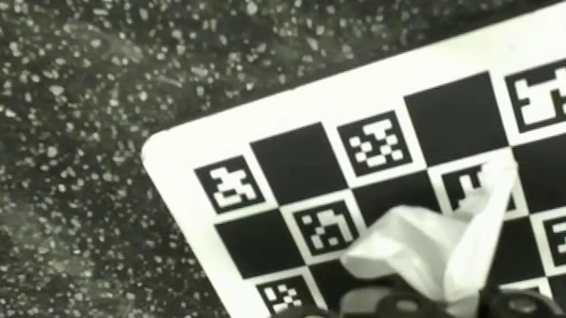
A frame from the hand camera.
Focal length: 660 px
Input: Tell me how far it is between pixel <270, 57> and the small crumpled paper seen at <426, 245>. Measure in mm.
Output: 56 millimeters
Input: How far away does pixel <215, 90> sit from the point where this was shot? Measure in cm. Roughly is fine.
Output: 16 centimeters
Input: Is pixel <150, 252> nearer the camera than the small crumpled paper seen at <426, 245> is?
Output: nope
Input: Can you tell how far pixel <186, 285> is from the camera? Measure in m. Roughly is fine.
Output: 0.20 meters
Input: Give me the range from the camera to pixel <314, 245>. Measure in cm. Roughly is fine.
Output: 17 centimeters
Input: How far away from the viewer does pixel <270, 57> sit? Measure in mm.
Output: 155 millimeters
